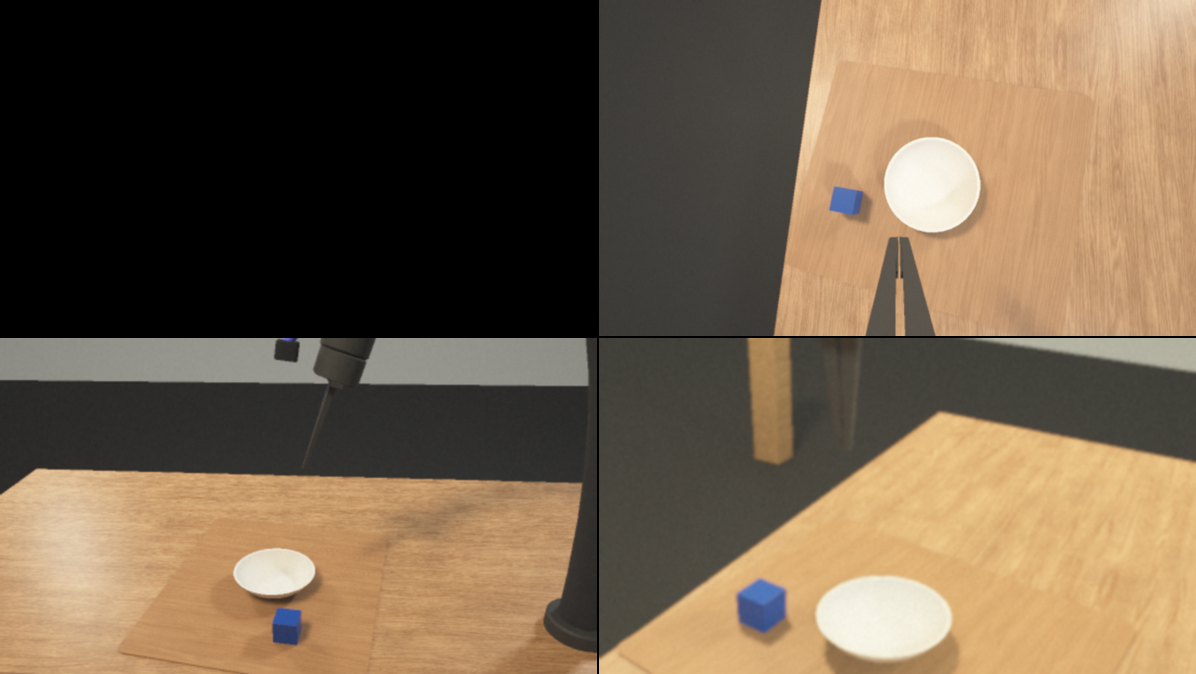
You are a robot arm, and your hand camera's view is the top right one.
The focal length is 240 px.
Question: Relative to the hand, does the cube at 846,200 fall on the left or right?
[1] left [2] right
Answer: [1] left

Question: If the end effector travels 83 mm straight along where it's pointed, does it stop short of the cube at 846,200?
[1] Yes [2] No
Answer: [1] Yes

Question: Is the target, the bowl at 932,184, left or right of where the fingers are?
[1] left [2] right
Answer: [2] right

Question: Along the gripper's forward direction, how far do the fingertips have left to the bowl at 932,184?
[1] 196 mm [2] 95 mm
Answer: [1] 196 mm

